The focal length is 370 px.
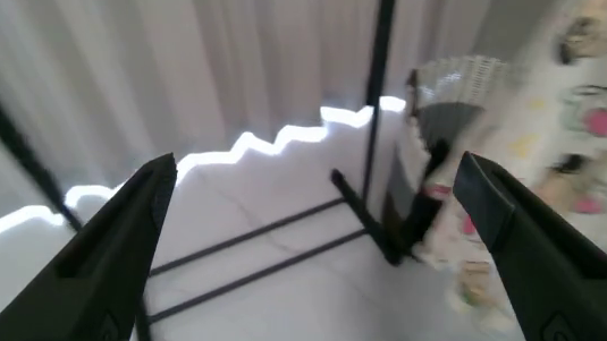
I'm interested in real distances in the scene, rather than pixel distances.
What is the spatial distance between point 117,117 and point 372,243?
0.959 metres

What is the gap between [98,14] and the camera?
1031 millimetres

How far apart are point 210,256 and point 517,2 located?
4.966 feet

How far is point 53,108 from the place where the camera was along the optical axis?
3.742 ft

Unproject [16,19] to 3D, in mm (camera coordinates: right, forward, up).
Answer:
(-766, 950, 404)

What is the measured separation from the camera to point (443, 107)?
1.117m

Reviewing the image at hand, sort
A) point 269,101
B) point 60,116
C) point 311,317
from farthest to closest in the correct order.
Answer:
point 269,101, point 60,116, point 311,317

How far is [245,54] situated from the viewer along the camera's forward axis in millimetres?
1287

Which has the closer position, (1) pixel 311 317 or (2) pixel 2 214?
(1) pixel 311 317

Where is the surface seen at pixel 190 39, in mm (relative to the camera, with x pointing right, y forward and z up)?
(-371, 1197, 430)

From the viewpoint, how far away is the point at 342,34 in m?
1.387

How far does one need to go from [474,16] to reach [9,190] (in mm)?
1937

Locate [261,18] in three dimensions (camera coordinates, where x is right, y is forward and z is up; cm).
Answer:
(-13.7, 120.5, 49.5)

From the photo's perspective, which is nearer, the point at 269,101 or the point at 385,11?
the point at 385,11

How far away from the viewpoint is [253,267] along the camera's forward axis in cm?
107.7

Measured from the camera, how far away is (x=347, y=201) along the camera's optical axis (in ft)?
4.068

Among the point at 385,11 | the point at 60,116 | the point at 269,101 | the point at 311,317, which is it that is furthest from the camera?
the point at 269,101

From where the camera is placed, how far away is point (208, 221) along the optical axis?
118.9cm

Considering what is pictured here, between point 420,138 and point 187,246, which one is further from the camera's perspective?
point 187,246

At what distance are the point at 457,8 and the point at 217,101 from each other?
3.460 feet

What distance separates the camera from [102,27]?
1059mm

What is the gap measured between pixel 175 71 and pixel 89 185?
0.509m

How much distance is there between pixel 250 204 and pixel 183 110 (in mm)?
448
